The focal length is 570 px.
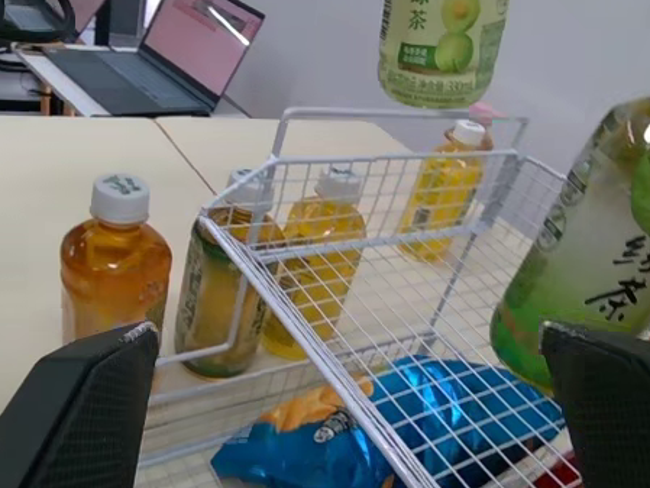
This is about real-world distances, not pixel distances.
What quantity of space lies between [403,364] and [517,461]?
0.260 feet

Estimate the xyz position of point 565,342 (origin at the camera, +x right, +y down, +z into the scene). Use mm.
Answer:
(41, 17, 97)

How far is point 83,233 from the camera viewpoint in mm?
304

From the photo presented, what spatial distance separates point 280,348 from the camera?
41.9cm

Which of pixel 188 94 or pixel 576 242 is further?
pixel 188 94

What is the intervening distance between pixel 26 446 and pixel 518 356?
0.223m

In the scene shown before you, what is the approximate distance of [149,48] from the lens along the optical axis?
129.6cm

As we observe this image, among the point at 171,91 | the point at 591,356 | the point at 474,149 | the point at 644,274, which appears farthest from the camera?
the point at 171,91

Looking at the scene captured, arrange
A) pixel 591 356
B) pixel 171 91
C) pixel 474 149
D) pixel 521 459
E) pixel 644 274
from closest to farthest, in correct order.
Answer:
1. pixel 591 356
2. pixel 644 274
3. pixel 521 459
4. pixel 474 149
5. pixel 171 91

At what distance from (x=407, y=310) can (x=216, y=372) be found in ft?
0.699

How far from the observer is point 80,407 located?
66mm

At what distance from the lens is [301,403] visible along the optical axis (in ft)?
0.948

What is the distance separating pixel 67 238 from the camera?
308 millimetres

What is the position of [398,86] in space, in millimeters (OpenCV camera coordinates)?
(33, -70, 261)

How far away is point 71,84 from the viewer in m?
1.080

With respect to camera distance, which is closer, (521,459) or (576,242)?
(576,242)

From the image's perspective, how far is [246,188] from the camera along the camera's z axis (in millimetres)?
273

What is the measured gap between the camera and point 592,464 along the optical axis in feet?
0.281

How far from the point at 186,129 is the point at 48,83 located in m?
0.499

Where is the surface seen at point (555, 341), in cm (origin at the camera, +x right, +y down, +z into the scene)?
(4.1, 1.7, 10.1)

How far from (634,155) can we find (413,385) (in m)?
0.150

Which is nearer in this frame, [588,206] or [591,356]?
[591,356]
